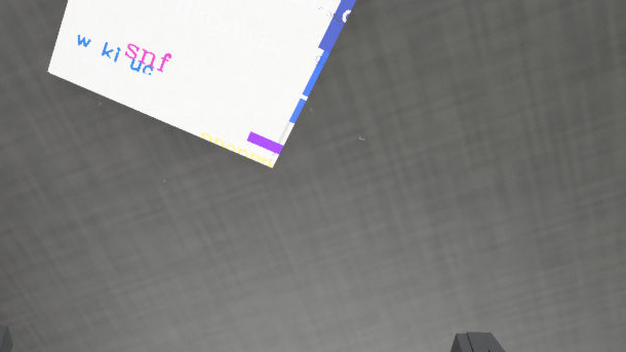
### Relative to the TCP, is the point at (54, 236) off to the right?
No

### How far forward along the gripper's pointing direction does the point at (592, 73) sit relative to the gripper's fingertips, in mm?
240 mm

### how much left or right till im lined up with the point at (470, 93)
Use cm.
Right 11 cm

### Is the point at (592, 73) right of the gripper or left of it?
Right

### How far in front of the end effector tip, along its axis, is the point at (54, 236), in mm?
240 mm

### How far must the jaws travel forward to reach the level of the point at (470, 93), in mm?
241 mm

